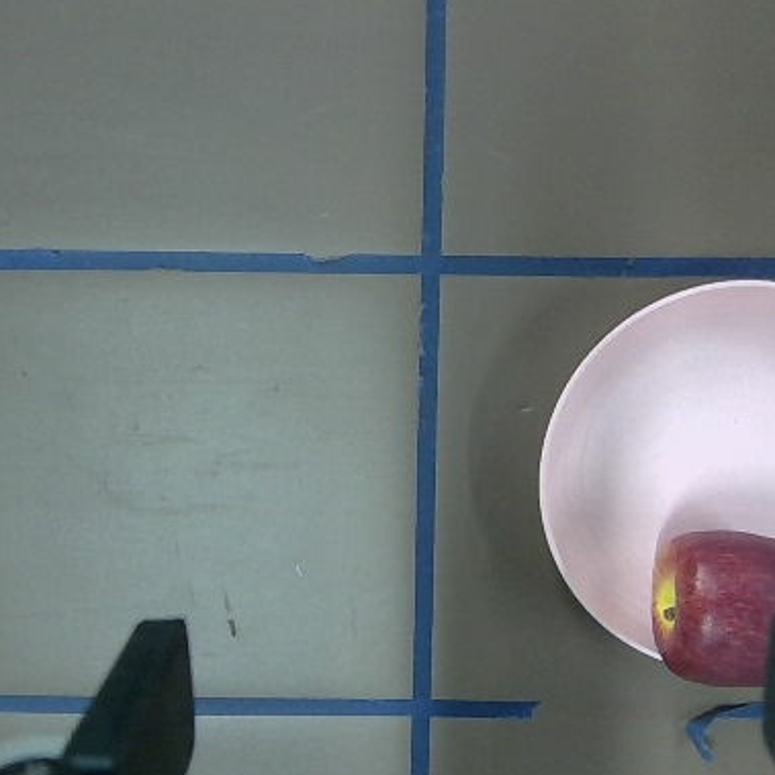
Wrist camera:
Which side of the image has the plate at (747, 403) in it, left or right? Right
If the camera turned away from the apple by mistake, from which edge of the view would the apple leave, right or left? Right
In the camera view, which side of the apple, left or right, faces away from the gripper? Right
